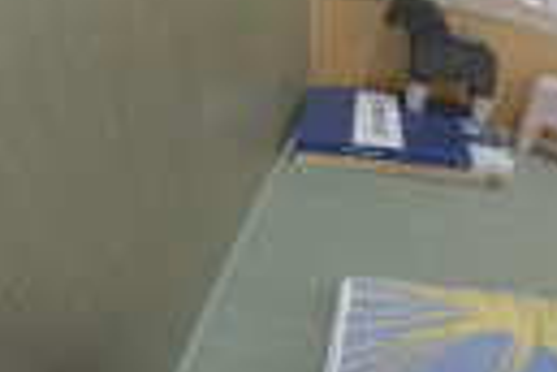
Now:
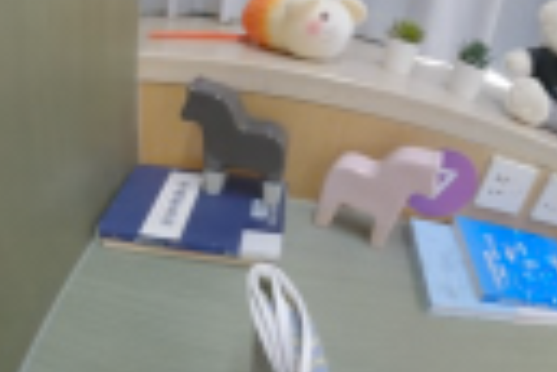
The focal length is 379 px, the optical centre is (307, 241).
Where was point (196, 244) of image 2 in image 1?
[423, 155]
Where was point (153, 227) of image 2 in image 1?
[365, 136]
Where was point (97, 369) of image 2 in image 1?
[331, 302]
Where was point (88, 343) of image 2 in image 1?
[310, 270]
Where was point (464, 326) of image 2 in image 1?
out of view
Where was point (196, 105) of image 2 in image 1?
[401, 11]
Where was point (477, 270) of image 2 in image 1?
out of view
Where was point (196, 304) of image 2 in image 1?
[436, 221]
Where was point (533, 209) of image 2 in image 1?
out of view
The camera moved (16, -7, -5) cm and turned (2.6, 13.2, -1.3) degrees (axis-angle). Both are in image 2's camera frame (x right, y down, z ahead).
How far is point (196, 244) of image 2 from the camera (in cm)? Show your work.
Same point in image 1: (423, 155)
Lens distortion: too large to triangulate
Depth ≈ 42.5 cm
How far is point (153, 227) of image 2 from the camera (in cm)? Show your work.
Same point in image 1: (365, 136)
Lens distortion: too large to triangulate
Depth ≈ 43.2 cm
